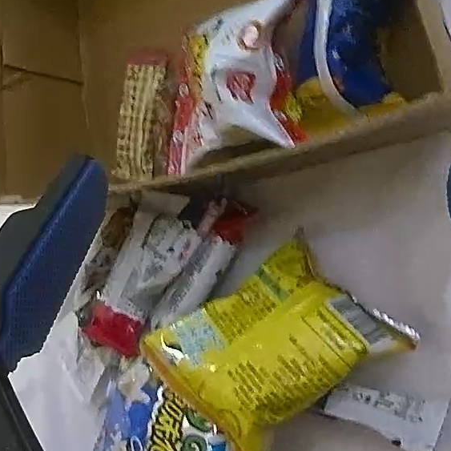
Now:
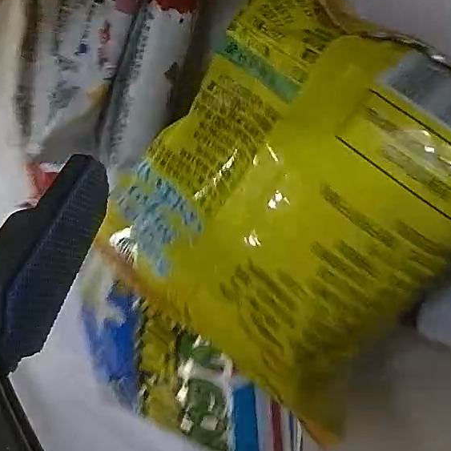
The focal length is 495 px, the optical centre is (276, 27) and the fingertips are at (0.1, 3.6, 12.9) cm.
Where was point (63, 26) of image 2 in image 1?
[157, 234]
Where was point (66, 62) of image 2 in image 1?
[159, 254]
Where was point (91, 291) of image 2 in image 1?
[129, 385]
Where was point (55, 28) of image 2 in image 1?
[147, 233]
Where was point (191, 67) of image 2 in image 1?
[229, 273]
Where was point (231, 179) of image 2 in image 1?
[245, 328]
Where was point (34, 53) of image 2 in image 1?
[126, 242]
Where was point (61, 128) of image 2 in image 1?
[149, 287]
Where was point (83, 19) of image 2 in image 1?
[174, 235]
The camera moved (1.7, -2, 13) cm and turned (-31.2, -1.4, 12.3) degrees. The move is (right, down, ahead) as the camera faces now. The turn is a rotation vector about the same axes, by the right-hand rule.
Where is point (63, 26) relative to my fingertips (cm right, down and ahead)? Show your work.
Match in image 1: (157, 234)
Lens distortion: significant, but it mostly cancels in the depth
Corrected for the turn = (157, 234) rotated by (31.2, 1.4, -12.3) degrees = (194, -28)
Shift in x = 194 − 63 = 131 px
Pixels from centre = 194 − 276 = -82 px
Depth = (focal length × move right − pixels from centre × move ahead) ÷ shift = (495 × 1.7 − (-82) × 13) ÷ 131 = (841.5 − (-1066)) ÷ 131 = 1907.5 ÷ 131 = 14.6 cm
Right of the camera ≈ -6.7 cm
Down from the camera ≈ -0.1 cm
From the fingertips = (right, down, depth) − fingertips = (-6.7, -0.1, 14.6) − (0.1, 3.6, 12.9) = (-6.8, -3.7, 1.7) cm
Between the fingers? no
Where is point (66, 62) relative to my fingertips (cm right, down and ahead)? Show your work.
Match in image 1: (159, 254)
Lens distortion: significant, but it mostly cancels in the depth
Corrected for the turn = (159, 254) rotated by (31.2, 1.4, -12.3) degrees = (201, -12)
Shift in x = 201 − 66 = 135 px
Pixels from centre = 201 − 276 = -75 px
Depth = (focal length × move right − pixels from centre × move ahead) ÷ shift = (495 × 1.7 − (-75) × 13) ÷ 135 = (841.5 − (-975)) ÷ 135 = 1816.5 ÷ 135 = 13.5 cm
Right of the camera ≈ -6.1 cm
Down from the camera ≈ 1.0 cm
From the fingertips = (right, down, depth) − fingertips = (-6.1, 1.0, 13.5) − (0.1, 3.6, 12.9) = (-6.2, -2.6, 0.6) cm
Between the fingers? no
